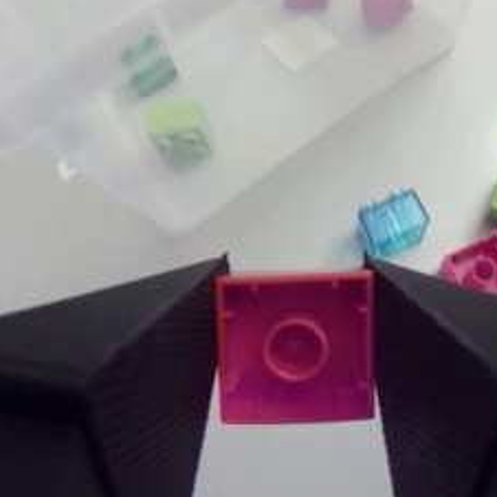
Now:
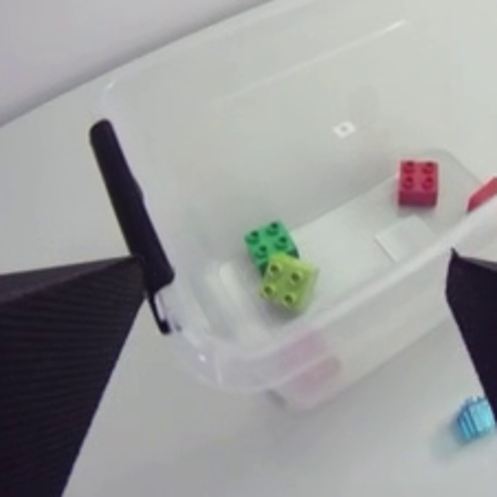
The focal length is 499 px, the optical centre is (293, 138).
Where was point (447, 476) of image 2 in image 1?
hidden
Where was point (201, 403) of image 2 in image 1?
[81, 239]
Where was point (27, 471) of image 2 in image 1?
on the gripper
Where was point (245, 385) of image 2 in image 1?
[4, 147]
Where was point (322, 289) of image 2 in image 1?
[205, 105]
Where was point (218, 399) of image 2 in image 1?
[98, 232]
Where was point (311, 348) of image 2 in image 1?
[72, 91]
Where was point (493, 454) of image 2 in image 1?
hidden
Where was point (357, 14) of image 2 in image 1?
out of view
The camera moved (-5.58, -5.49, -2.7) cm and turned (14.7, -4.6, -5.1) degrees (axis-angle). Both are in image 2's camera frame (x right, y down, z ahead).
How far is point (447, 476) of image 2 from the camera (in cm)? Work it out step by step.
Match in image 1: hidden, so can't triangulate
Estimated depth ≈ 24.6 cm
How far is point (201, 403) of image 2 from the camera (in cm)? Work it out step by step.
Match in image 1: (81, 239)
Lens distortion: too large to triangulate
Estimated depth ≈ 30.1 cm
